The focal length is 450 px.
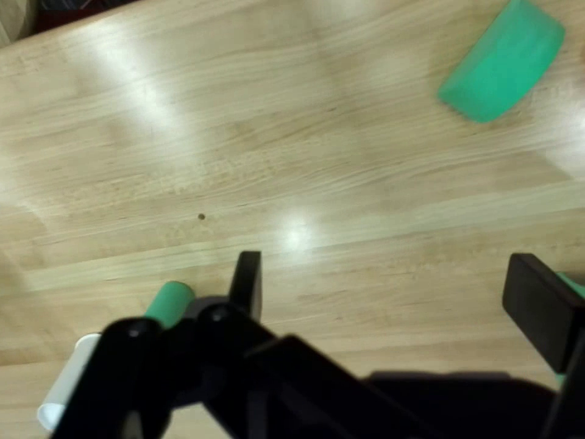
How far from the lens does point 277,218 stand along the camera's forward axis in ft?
1.355

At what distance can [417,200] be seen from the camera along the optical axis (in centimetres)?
38.1

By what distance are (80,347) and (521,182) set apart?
0.494m

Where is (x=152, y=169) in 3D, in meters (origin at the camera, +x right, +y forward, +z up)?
(-0.127, 0.410, 0.046)

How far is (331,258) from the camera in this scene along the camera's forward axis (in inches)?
16.70

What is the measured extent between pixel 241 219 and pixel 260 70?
0.138 m

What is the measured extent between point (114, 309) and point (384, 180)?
1.092 ft

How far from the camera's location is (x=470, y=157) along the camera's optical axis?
35.4cm

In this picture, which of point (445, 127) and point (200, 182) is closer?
point (445, 127)

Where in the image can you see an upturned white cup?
[70, 375]

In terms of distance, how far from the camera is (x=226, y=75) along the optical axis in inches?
14.07

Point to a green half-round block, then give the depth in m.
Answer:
[504, 60], 0.271 m

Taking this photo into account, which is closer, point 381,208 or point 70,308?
point 381,208

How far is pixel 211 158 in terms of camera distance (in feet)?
1.295

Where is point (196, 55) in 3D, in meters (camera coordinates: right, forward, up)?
(-0.075, 0.354, 0.130)

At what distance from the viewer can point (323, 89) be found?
1.146 feet

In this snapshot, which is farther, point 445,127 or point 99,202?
point 99,202

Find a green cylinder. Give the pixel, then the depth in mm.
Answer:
(171,302), 438 mm

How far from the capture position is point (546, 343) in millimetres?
132

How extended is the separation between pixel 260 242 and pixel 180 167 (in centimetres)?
10.2
